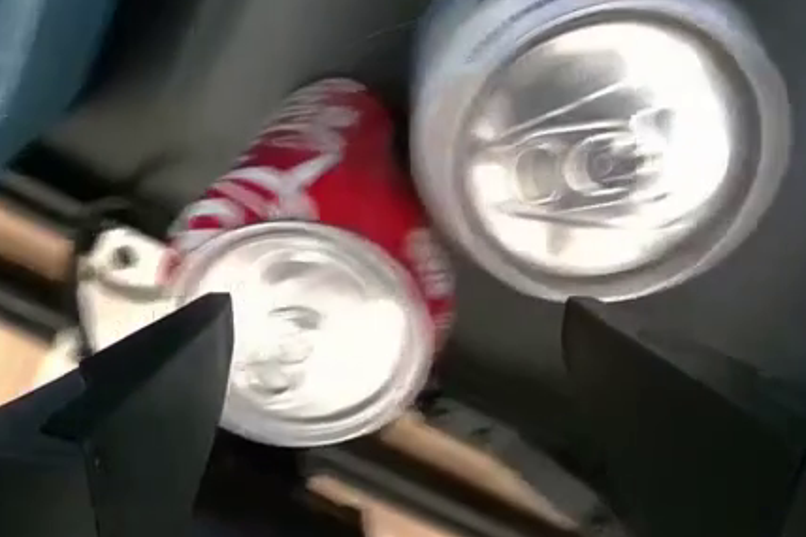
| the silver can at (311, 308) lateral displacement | Left 1.7 centimetres |
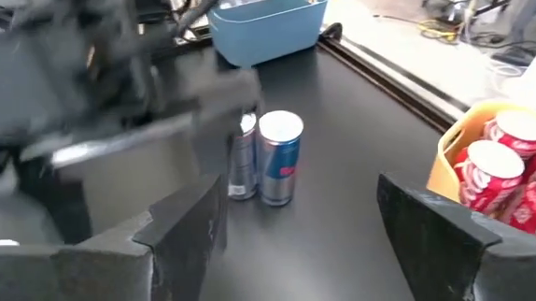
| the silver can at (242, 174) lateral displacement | Left 4.9 centimetres |
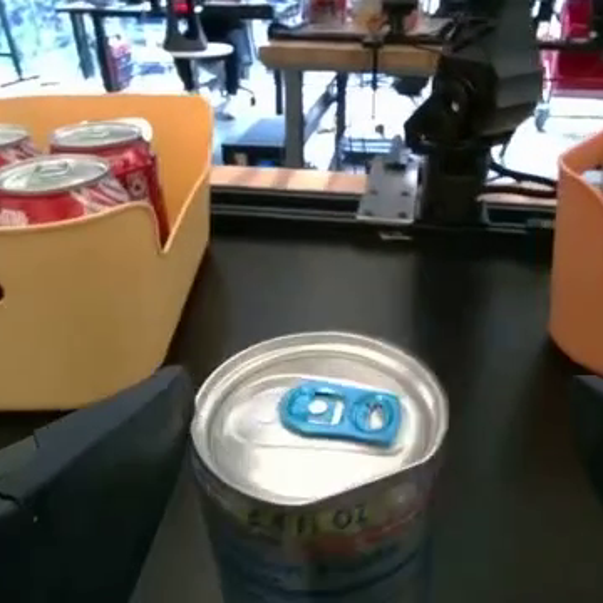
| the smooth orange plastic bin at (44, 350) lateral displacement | Left 15.2 centimetres |
